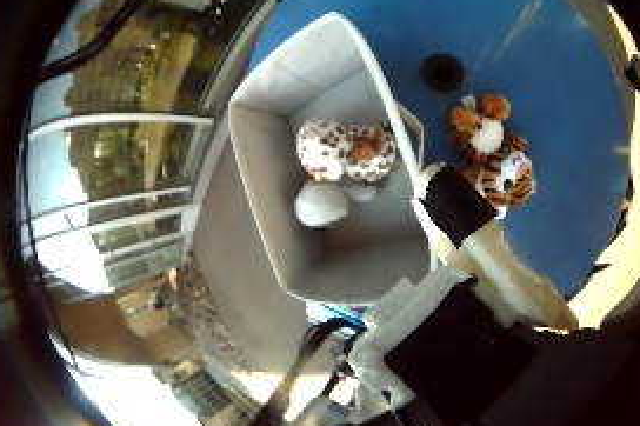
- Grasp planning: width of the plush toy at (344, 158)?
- 0.113 metres
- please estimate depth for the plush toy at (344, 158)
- 0.238 metres
